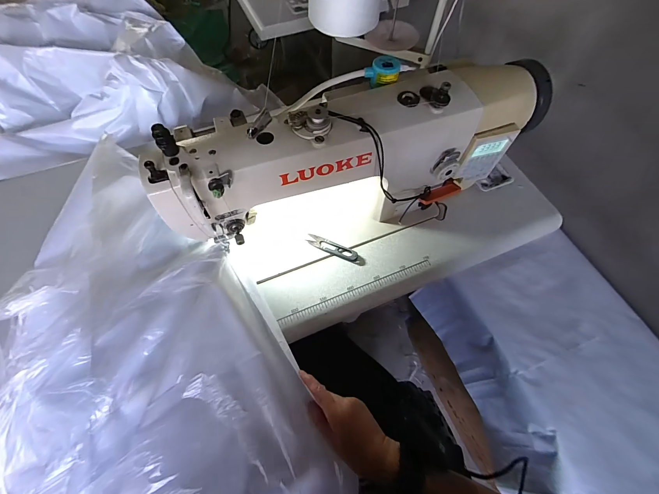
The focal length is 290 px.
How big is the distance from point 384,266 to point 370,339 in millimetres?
807

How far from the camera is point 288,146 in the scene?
35.1 cm

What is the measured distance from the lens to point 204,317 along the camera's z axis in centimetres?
45.1

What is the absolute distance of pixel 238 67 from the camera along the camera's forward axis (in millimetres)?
2139

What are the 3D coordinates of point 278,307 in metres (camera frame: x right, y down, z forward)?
(-0.086, 0.101, 0.482)

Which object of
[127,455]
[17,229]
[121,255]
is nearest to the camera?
[127,455]

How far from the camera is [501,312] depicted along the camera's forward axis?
2.323ft

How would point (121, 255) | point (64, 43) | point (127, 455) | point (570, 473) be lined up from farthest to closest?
1. point (64, 43)
2. point (570, 473)
3. point (121, 255)
4. point (127, 455)

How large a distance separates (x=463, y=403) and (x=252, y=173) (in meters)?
1.037

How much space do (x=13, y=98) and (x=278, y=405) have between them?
3.557ft

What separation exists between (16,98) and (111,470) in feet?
3.288

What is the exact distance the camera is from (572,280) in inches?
29.18

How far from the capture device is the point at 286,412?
41.9 cm

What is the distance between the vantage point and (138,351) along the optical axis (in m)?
0.440

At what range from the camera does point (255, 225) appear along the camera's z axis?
569mm

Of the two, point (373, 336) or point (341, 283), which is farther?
point (373, 336)

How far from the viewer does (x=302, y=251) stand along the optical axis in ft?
1.742

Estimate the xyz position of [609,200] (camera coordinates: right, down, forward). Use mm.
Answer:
(746, -123, 769)

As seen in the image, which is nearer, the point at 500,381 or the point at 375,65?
the point at 375,65

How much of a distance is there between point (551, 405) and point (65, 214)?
97.6 centimetres

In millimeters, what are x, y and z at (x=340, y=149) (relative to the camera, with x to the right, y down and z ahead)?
(14, -123, 365)

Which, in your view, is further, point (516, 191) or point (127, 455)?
point (516, 191)

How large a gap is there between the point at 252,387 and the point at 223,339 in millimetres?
85
